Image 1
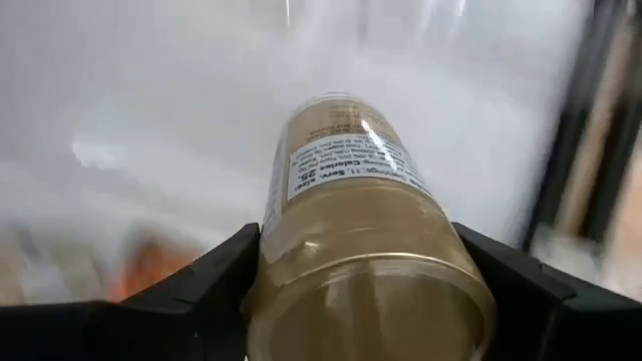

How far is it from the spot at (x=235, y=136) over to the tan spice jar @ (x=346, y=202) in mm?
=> around 268 mm
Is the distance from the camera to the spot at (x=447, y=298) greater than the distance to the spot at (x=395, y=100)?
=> no
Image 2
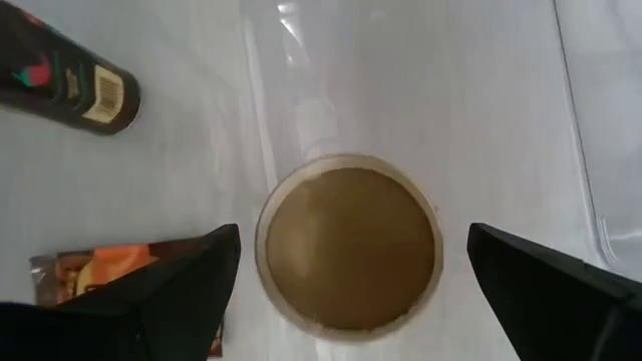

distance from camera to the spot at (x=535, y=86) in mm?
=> around 209 mm
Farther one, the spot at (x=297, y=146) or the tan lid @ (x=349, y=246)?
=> the spot at (x=297, y=146)
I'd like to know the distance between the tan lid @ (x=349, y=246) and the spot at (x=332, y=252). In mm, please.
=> around 6 mm
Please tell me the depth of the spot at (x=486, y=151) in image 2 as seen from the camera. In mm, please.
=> around 209 mm
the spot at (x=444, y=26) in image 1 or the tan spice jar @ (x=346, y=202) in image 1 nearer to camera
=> the tan spice jar @ (x=346, y=202) in image 1
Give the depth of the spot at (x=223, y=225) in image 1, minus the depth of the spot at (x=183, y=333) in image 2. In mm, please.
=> 251 mm
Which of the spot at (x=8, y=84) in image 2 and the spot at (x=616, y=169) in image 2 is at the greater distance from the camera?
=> the spot at (x=616, y=169) in image 2
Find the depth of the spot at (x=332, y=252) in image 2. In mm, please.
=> around 108 mm
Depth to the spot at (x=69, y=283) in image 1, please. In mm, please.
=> around 314 mm
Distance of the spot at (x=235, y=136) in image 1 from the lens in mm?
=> around 331 mm
